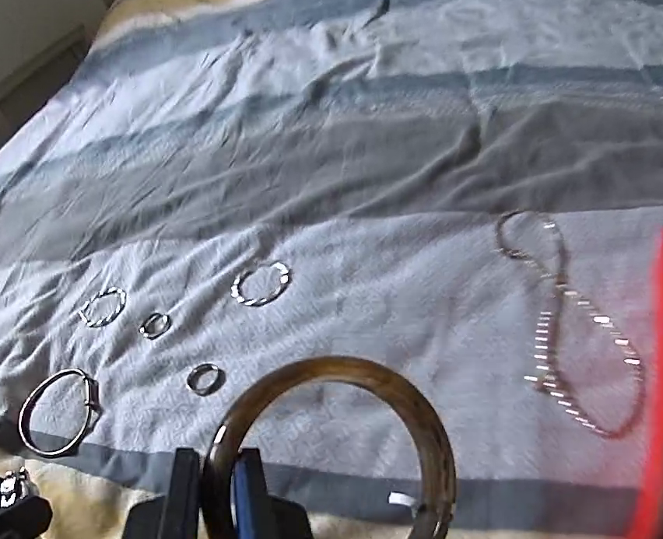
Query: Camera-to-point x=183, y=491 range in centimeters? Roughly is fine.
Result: ~9 cm.
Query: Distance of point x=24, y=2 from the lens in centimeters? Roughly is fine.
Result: ~145 cm.
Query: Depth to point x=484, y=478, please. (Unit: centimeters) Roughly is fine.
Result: ~19 cm.
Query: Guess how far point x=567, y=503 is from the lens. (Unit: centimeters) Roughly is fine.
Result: ~17 cm.
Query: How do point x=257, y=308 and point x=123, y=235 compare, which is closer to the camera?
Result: Point x=257, y=308.
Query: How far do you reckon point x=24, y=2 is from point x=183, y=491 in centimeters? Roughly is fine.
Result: ~215 cm.
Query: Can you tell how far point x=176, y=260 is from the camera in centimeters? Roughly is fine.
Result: ~36 cm.
